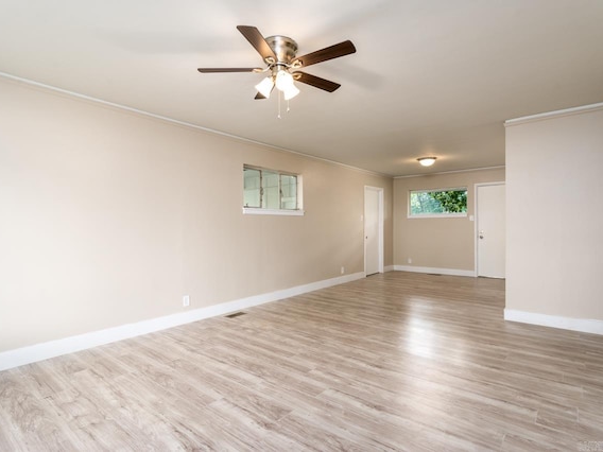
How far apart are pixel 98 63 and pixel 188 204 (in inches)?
71.7

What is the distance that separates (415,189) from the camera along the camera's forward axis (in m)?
8.34

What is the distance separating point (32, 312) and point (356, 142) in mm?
4326

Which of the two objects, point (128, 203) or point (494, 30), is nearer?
point (494, 30)

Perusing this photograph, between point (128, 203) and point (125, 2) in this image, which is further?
point (128, 203)

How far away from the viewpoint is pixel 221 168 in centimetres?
445

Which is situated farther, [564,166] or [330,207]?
[330,207]

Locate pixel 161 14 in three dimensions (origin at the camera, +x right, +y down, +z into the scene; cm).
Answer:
(-83, -125, 196)

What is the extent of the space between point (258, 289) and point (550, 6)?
4.28 meters

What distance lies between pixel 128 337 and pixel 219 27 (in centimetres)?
305

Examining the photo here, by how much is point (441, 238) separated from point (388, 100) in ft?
17.8

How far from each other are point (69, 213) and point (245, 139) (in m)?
2.46

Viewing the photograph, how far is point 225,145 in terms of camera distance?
4515 millimetres

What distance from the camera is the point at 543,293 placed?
391cm

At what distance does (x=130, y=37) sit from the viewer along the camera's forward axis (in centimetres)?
219

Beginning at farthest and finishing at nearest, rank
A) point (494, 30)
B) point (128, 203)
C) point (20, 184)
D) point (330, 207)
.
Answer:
1. point (330, 207)
2. point (128, 203)
3. point (20, 184)
4. point (494, 30)

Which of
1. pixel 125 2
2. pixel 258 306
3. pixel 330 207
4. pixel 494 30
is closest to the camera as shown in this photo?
pixel 125 2

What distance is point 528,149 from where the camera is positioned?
3995 mm

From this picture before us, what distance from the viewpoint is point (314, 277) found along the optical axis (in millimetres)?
6089

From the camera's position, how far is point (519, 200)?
13.2 feet

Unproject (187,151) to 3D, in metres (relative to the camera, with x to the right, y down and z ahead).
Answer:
(-1.40, -0.91, 4.05)

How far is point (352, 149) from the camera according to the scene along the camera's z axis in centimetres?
544

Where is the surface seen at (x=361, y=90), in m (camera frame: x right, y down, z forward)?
(0.55, -1.25, 3.11)
